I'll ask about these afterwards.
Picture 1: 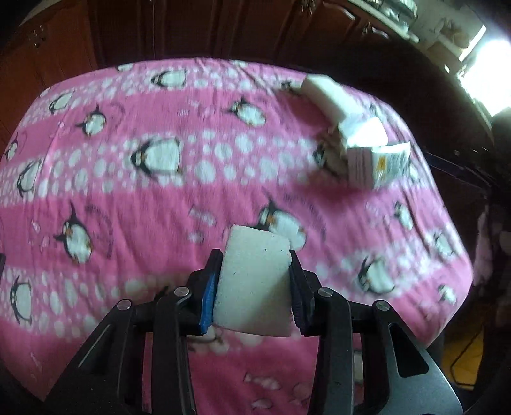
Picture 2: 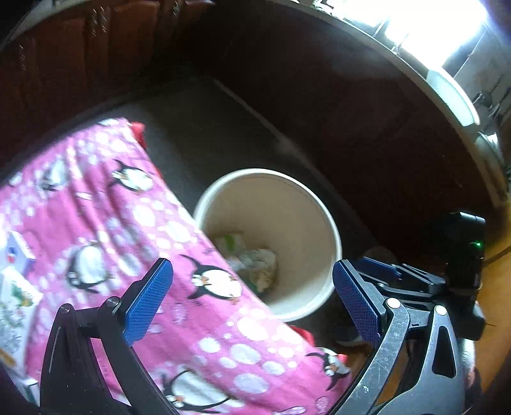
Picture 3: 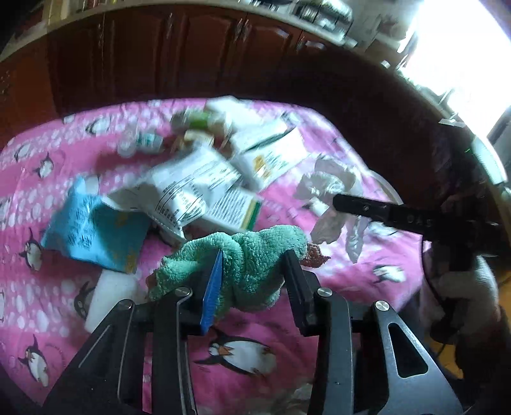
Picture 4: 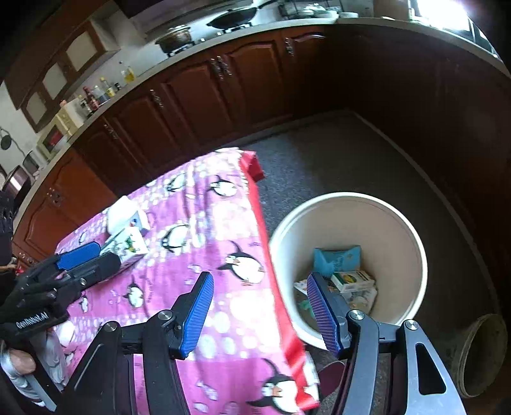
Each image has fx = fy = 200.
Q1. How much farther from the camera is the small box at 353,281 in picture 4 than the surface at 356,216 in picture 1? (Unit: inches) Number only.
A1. 8.7

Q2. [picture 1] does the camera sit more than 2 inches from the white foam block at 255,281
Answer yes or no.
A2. yes

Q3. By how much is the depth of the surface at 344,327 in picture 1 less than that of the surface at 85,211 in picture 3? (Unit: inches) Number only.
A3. 2.9

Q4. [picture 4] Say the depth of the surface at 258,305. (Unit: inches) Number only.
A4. 7.3

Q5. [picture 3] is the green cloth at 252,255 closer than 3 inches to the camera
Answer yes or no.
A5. no

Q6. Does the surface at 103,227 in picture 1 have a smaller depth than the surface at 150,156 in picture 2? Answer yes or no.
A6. yes

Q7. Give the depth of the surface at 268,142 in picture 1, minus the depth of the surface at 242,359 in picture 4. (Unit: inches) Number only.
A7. 2.5

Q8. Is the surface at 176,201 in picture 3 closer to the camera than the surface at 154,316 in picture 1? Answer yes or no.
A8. no

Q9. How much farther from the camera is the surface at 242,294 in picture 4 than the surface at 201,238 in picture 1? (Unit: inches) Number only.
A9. 1.6

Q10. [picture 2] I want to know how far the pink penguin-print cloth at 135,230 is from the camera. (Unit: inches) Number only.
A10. 6.4

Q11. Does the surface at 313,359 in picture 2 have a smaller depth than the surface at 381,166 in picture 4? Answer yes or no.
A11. yes

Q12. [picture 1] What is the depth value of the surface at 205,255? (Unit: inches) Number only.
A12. 5.8

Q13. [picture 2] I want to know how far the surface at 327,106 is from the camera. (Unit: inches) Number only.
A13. 31.9

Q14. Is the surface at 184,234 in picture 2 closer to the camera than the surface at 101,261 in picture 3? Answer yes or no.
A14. no

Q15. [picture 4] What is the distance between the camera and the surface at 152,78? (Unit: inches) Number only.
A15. 30.8

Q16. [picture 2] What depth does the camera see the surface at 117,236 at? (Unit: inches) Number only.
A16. 6.1

